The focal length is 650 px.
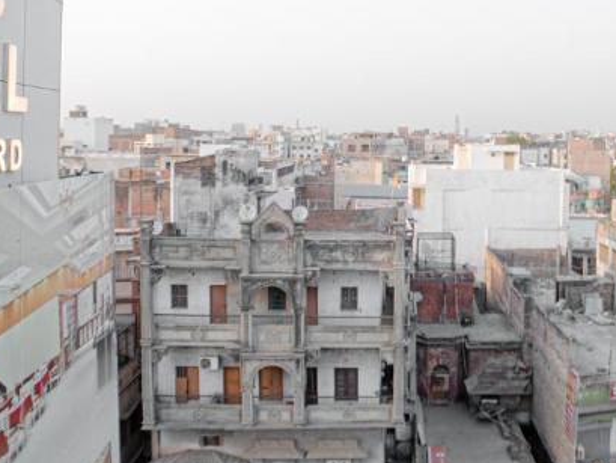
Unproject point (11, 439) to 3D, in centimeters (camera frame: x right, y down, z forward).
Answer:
(-315, 223, 857)

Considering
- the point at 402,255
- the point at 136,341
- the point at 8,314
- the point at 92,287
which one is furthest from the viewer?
the point at 136,341

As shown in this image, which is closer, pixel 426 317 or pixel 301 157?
pixel 426 317

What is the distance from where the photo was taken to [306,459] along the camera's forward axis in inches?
895

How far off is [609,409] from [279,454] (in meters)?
11.2

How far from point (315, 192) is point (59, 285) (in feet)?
106

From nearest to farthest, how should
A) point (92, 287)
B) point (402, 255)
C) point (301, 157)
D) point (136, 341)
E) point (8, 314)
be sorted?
1. point (8, 314)
2. point (92, 287)
3. point (402, 255)
4. point (136, 341)
5. point (301, 157)

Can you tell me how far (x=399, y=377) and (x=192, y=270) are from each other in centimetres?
750

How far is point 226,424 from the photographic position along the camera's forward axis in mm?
22609

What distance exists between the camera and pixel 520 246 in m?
41.5

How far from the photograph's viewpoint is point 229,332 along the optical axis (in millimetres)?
22424

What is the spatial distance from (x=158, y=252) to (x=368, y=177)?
42900 mm

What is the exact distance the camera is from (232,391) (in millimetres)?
22935

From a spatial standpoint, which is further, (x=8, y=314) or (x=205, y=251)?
(x=205, y=251)

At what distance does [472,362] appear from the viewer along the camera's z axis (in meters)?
27.9

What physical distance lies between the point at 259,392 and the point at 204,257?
4690mm

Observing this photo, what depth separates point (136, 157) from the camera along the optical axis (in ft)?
187

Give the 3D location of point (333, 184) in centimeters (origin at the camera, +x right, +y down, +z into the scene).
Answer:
(217, -346, 4680)

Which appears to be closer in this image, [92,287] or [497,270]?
[92,287]

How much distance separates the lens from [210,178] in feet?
91.1

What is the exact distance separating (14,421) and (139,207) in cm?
3514

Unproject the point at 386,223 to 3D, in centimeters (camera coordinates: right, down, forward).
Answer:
(329, -37, 2614)

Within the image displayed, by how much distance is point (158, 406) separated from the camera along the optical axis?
2318 cm
